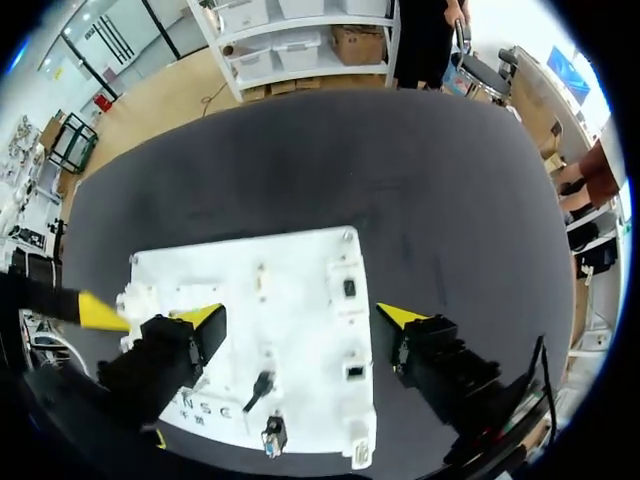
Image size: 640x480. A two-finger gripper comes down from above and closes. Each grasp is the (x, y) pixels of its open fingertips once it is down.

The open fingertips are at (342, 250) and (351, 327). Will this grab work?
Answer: Yes

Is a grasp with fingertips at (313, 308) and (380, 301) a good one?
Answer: Yes

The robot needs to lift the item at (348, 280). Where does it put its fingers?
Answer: [[316, 291], [375, 286]]

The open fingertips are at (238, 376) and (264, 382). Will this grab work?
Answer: No

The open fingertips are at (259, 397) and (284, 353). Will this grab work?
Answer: Yes

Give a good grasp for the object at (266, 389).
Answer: [[252, 377], [286, 381]]

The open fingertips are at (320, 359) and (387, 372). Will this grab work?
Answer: Yes

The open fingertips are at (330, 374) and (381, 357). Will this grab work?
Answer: Yes

